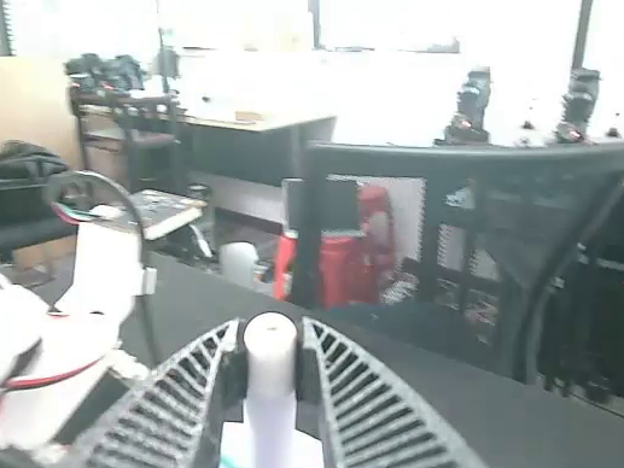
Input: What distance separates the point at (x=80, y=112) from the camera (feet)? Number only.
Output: 7.2
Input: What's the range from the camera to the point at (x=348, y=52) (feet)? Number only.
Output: 7.4
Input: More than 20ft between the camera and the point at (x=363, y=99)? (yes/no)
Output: no
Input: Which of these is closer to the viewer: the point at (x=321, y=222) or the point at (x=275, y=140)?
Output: point at (x=321, y=222)
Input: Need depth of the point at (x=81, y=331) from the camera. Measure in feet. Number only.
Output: 0.7
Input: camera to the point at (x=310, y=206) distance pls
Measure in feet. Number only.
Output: 2.1
